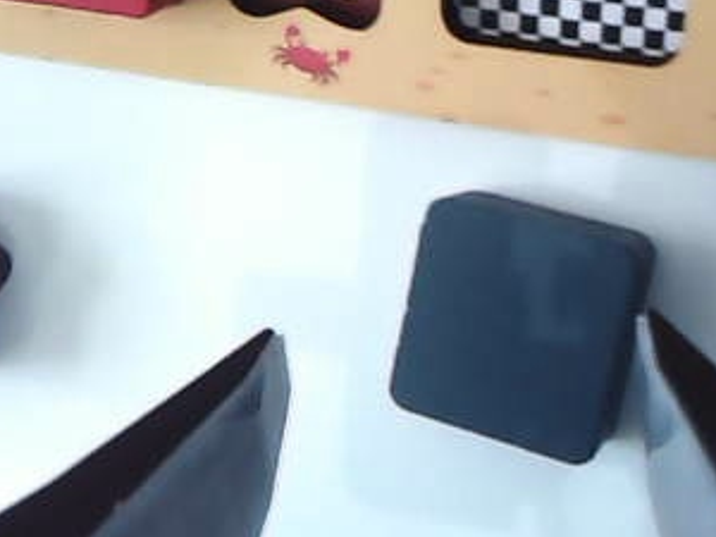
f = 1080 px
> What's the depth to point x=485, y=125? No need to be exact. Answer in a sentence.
Point x=485, y=125 sits 151 mm from the camera.
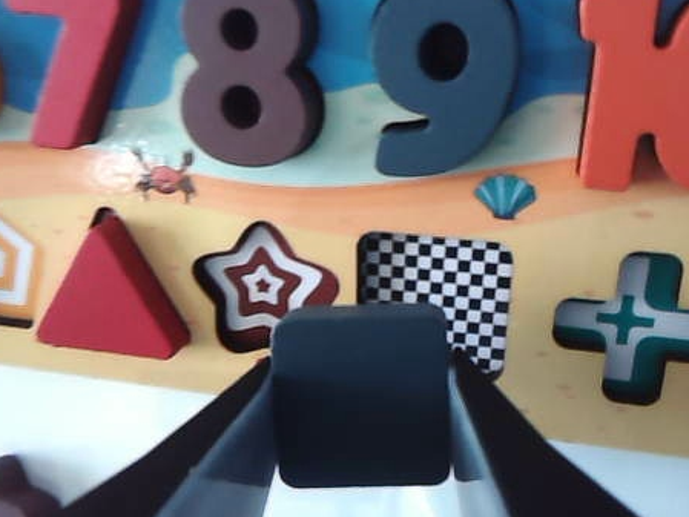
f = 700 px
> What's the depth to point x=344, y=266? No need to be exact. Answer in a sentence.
Point x=344, y=266 sits 155 mm from the camera.
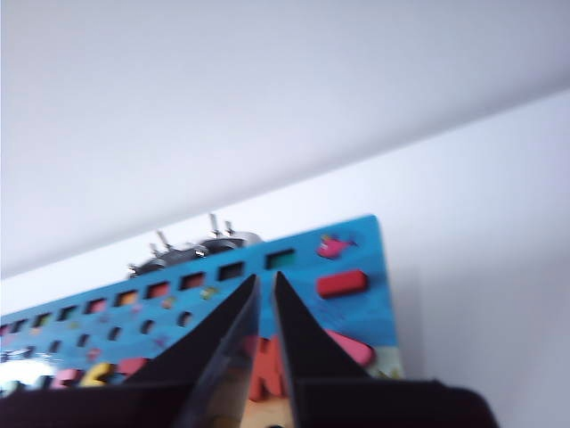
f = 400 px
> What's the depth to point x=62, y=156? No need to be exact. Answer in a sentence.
Point x=62, y=156 sits 707 mm from the camera.
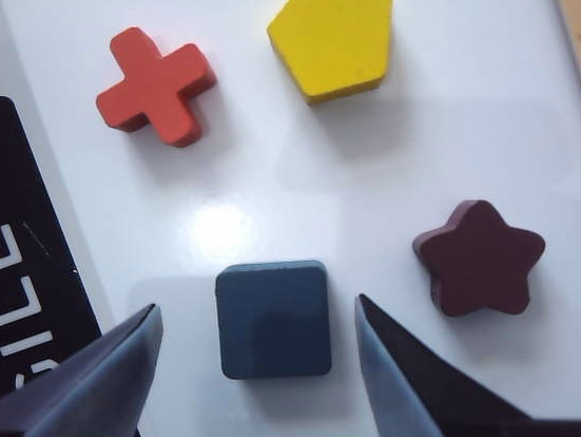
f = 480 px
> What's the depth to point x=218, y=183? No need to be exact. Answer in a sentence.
Point x=218, y=183 sits 153 mm from the camera.
